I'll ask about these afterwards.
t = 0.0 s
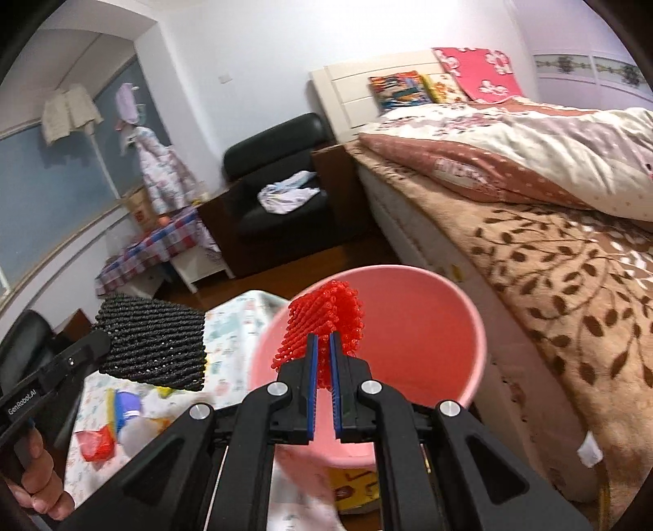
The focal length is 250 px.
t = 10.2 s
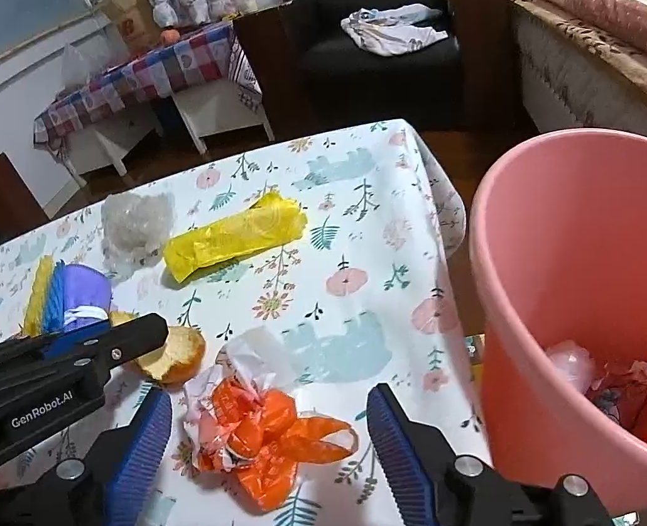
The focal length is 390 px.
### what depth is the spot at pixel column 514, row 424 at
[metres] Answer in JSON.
{"value_m": 0.14}

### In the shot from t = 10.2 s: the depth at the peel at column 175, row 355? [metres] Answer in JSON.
{"value_m": 0.19}

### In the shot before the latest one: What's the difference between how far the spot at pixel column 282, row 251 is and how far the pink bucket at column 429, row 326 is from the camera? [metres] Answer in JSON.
{"value_m": 1.15}

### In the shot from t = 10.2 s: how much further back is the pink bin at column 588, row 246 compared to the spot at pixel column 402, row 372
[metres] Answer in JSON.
{"value_m": 0.08}

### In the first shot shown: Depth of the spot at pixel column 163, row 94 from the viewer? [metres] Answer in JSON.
{"value_m": 1.28}

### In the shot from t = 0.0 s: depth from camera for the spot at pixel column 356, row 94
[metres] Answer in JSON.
{"value_m": 1.42}

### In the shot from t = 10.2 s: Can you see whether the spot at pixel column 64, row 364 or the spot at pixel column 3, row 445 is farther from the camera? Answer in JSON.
{"value": "spot at pixel column 64, row 364"}

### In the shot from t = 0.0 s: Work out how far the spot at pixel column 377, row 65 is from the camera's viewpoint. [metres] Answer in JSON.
{"value_m": 1.29}

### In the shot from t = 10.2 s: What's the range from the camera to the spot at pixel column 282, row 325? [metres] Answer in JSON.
{"value_m": 0.20}

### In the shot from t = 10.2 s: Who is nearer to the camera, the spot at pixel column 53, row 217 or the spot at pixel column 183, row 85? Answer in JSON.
{"value": "spot at pixel column 183, row 85"}

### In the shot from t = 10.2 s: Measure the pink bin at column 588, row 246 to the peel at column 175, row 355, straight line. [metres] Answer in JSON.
{"value_m": 0.29}

